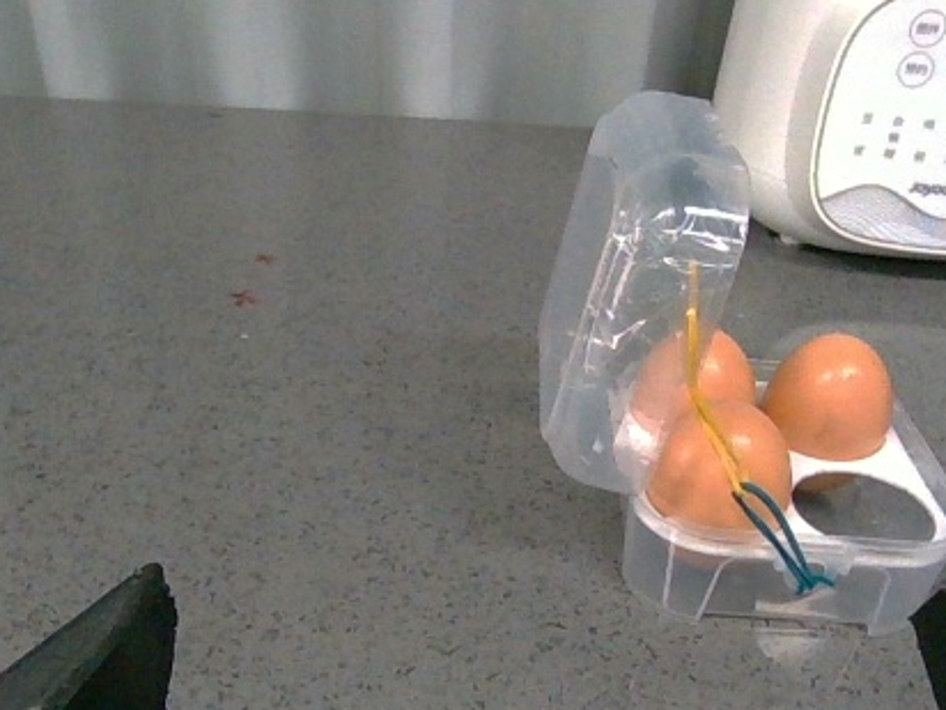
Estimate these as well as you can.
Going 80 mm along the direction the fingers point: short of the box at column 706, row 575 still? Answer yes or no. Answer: Yes.
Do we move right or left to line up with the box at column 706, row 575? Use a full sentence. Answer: To line up with the box at column 706, row 575, the gripper must shift right.
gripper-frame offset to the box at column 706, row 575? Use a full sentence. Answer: The hand-frame displacement from the fingertips to the box at column 706, row 575 is 60 mm right, 103 mm down and 125 mm forward.
